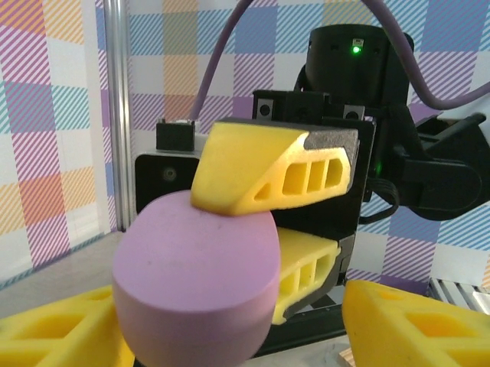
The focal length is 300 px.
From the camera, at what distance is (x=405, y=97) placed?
20.3cm

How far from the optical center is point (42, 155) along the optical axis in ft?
1.92

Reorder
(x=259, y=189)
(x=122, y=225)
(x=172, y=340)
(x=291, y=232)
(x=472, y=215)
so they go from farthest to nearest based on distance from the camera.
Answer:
(x=122, y=225)
(x=472, y=215)
(x=291, y=232)
(x=259, y=189)
(x=172, y=340)

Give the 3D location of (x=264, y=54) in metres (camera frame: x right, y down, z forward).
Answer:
(0.049, -0.268, 0.618)

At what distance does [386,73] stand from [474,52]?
45.6 centimetres

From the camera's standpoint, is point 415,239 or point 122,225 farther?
point 122,225

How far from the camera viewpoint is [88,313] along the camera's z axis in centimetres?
7.0

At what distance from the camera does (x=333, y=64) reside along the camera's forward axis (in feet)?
0.64

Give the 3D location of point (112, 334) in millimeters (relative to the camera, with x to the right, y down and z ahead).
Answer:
(-31, 37, 72)

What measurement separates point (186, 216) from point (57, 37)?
2.226ft

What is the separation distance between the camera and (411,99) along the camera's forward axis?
0.55 m

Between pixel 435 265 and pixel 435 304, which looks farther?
pixel 435 265

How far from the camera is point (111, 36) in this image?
694mm

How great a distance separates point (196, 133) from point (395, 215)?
1.783 ft

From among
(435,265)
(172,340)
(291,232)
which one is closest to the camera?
(172,340)

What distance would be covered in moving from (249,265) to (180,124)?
0.420 ft

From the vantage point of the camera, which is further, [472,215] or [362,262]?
[362,262]

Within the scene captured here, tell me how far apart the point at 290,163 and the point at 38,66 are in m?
0.65

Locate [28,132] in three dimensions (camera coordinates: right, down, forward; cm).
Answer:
(-39.3, -9.8, 55.2)

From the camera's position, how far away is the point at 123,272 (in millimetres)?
63

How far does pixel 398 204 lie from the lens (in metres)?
0.20

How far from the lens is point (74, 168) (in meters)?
0.66

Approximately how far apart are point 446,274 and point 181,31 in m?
0.75
